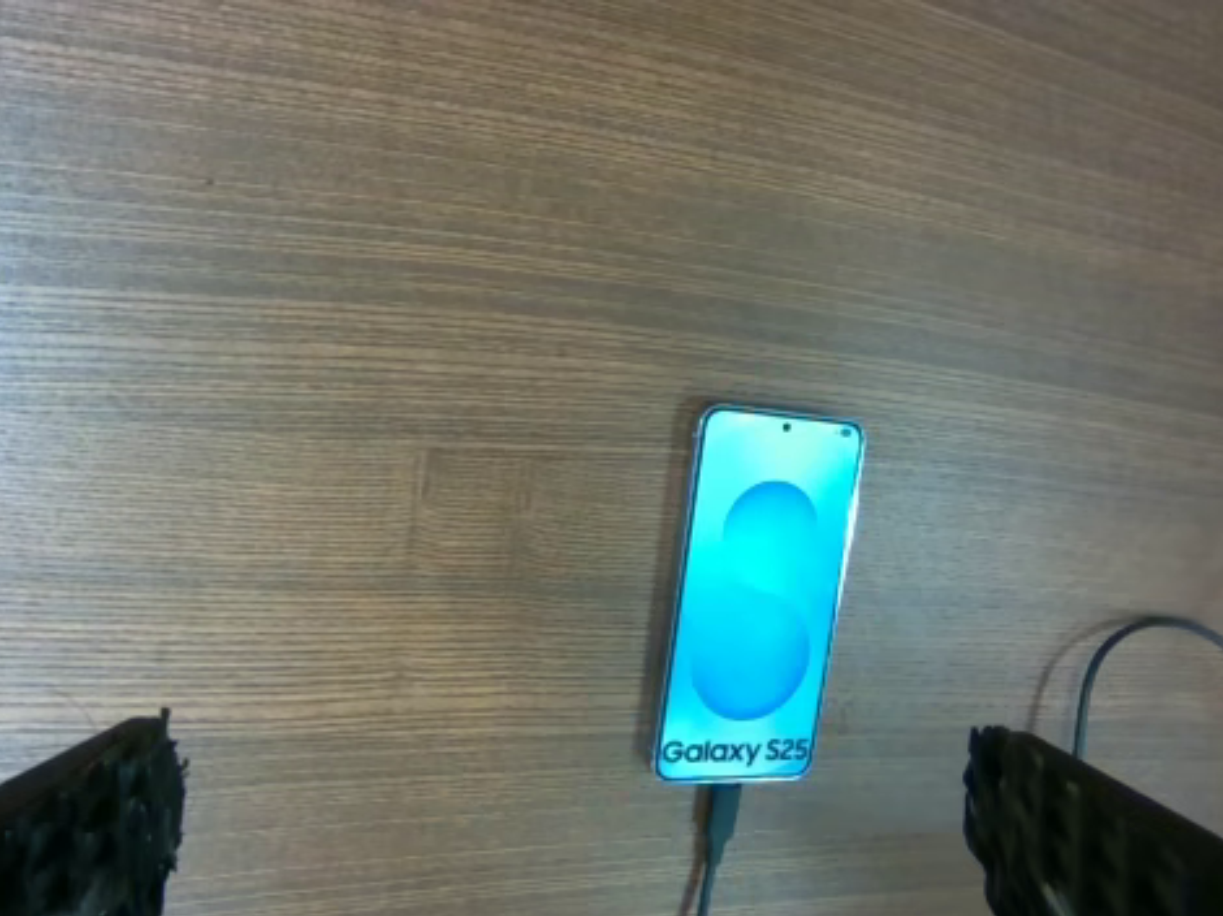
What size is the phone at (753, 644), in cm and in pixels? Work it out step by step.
Physical size ≈ 14.6 cm
Edges: (735, 782), (784, 413)
Size in the image = sqrt((784 - 735)^2 + (782 - 413)^2) = 372 px
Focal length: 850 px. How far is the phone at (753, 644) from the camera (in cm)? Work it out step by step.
Depth = focal length * physical size / size in the image = 850 * 14.6 / 372 = 33.4 cm
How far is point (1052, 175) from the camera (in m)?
0.351
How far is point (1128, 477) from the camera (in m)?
0.387
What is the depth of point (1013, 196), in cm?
34.6
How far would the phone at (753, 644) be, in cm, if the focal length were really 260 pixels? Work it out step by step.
Depth = focal length * physical size / size in the image = 260 * 14.6 / 372 = 10.2 cm
